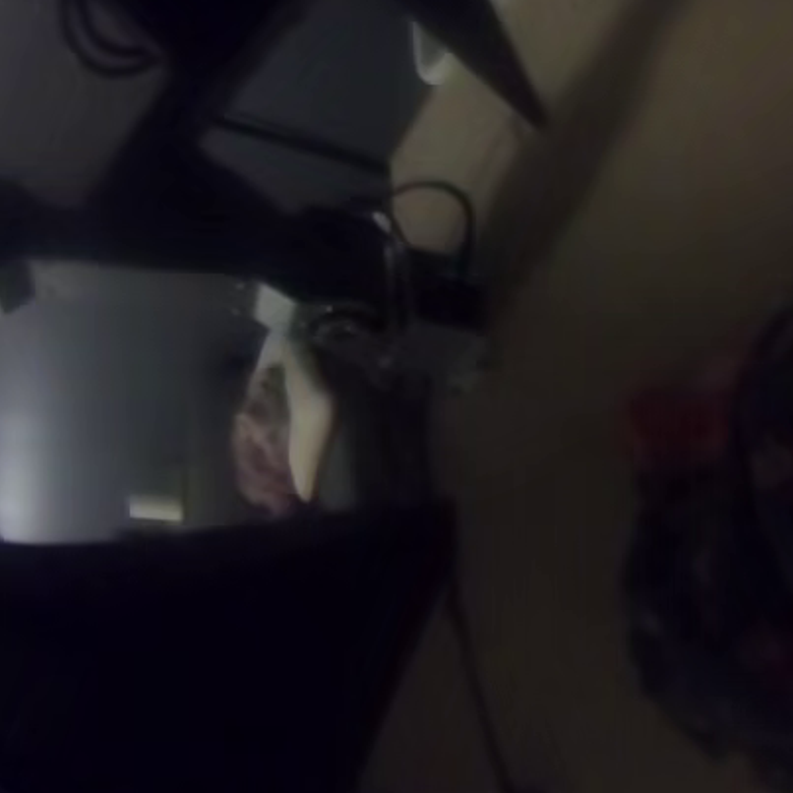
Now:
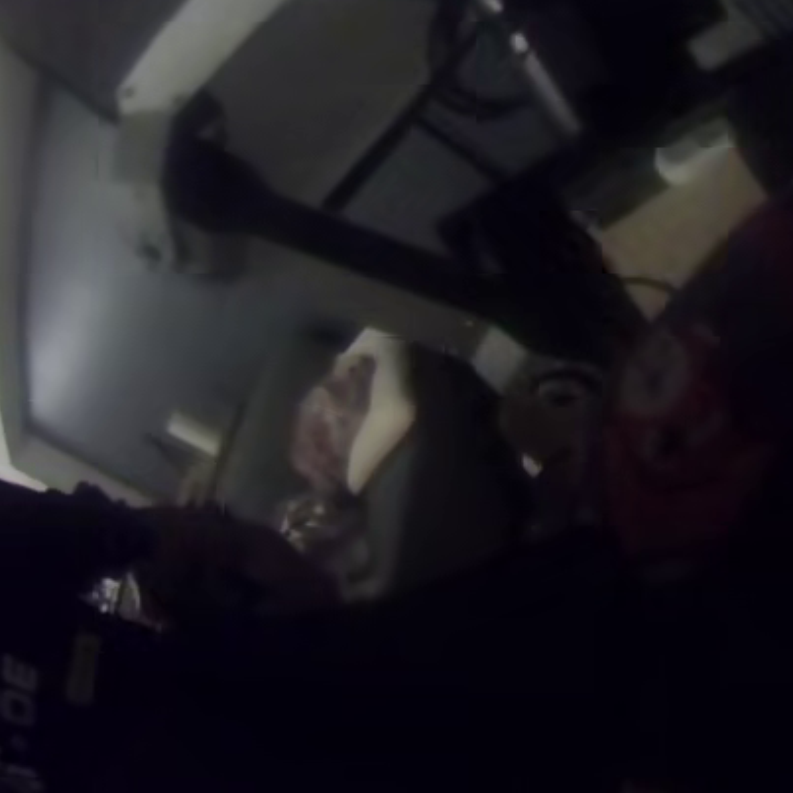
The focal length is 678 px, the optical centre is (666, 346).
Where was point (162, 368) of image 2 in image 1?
[101, 457]
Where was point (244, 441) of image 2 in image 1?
[196, 492]
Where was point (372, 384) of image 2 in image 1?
[287, 390]
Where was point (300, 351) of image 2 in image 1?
[212, 386]
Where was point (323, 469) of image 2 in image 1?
[273, 489]
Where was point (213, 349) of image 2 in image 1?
[139, 418]
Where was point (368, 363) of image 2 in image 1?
[277, 372]
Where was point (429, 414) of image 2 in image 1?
[346, 397]
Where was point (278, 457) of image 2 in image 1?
[232, 494]
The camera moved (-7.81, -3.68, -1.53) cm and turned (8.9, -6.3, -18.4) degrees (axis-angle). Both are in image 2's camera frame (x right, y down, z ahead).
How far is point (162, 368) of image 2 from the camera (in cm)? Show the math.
Same point in image 1: (101, 457)
Lens distortion: too large to triangulate
Estimated depth ≈ 257.7 cm
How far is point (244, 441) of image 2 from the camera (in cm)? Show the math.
Same point in image 1: (196, 492)
Lens distortion: too large to triangulate
Estimated depth ≈ 220.4 cm
